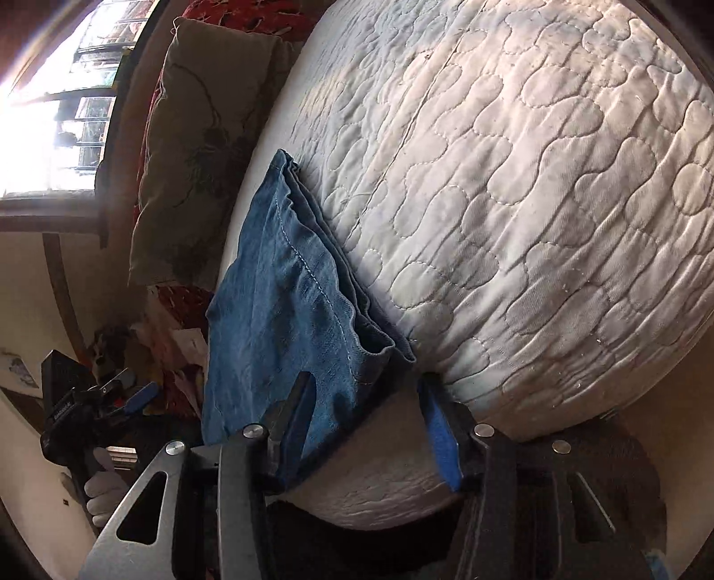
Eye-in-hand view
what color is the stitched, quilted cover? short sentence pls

The quilted cover is white.

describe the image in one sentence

A wrist-camera view of a gripper over a quilted surface with a folded denim garment on it, plus a pillow and a bright window in the background.

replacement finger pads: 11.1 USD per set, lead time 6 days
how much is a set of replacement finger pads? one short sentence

A set costs 11.1 USD.

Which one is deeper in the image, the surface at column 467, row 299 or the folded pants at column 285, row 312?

The folded pants at column 285, row 312

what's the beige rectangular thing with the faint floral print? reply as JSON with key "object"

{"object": "pillow"}

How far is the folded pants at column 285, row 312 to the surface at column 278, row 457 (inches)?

About 4.2 inches

